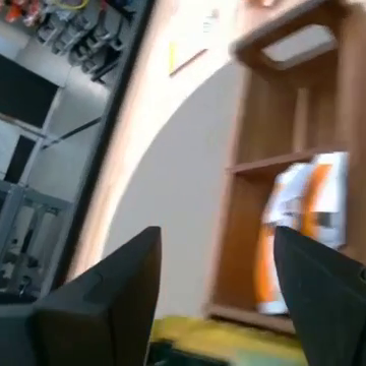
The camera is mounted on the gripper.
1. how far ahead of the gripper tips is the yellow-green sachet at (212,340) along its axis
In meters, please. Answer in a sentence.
In the pointing direction, the distance still to close between the jaws and the yellow-green sachet at (212,340) is 0.016 meters.
